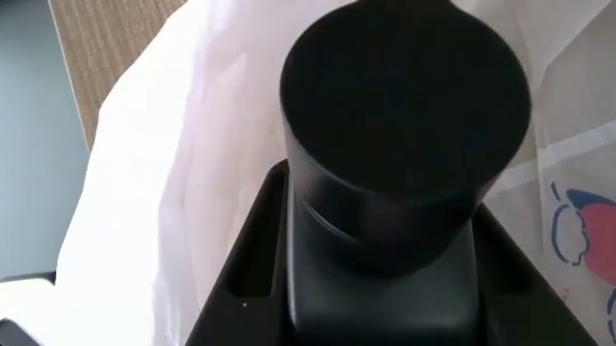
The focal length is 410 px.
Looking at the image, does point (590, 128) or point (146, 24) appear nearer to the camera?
point (590, 128)

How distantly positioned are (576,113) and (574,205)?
4.4 cm

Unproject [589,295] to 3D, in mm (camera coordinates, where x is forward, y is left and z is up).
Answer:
(169, -123, -53)

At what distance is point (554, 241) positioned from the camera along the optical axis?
0.583 ft

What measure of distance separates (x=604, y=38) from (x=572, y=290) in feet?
0.389

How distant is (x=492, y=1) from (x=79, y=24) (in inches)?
8.54

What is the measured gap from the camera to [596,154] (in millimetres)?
184

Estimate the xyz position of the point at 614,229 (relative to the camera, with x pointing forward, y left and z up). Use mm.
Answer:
(175, -138, -25)

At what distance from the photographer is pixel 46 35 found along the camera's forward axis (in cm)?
112.6

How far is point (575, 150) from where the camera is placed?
0.609 feet

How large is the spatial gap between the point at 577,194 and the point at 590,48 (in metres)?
0.070

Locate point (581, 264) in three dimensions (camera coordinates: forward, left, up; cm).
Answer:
(17.4, -12.2, -4.1)

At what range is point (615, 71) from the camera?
0.188 metres

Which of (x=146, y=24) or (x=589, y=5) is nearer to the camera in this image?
(x=589, y=5)

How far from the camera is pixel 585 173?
7.22 inches

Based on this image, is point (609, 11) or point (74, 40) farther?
point (74, 40)

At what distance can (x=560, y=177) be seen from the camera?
7.24 inches

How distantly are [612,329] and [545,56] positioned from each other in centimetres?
12.6

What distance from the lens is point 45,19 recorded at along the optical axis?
3.704 ft

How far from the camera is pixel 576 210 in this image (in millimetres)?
180
